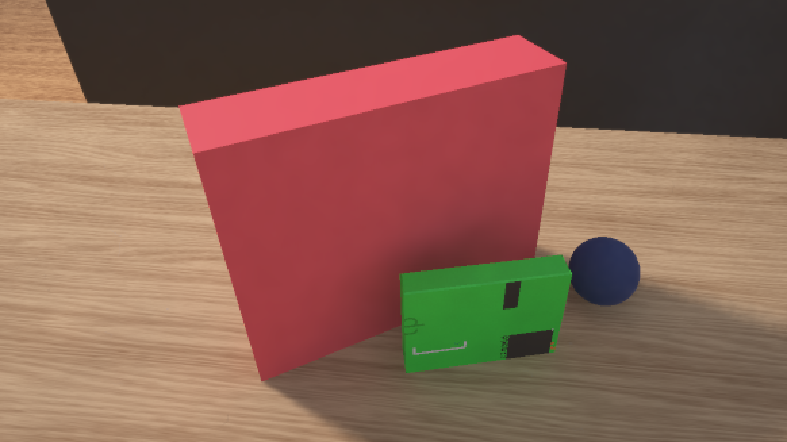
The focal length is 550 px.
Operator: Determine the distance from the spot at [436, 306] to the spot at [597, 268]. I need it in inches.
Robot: 4
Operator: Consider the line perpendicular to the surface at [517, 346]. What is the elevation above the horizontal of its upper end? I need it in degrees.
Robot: 0
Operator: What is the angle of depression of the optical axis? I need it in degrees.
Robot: 41
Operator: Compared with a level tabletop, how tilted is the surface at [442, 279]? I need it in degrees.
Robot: 0
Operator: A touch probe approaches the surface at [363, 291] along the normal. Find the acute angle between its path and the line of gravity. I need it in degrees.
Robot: 90
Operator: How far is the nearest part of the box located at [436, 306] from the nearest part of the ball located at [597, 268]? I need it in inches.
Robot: 1
